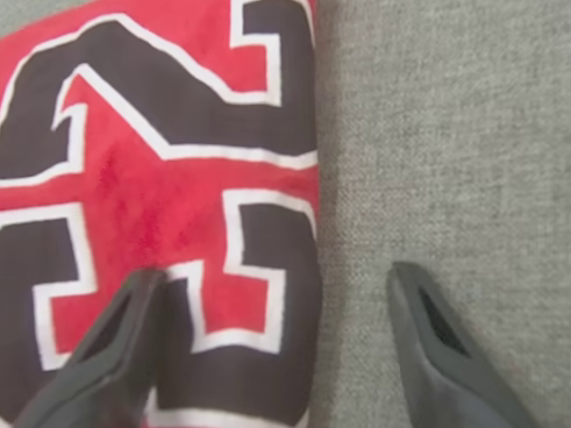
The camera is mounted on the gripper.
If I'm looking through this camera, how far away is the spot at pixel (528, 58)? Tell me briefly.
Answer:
About 99 mm.
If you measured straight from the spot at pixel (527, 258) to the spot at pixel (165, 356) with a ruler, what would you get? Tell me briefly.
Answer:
roughly 61 mm
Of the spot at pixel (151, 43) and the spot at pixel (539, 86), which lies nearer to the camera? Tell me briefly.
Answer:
Going with the spot at pixel (539, 86).
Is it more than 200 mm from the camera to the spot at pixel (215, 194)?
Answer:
No.
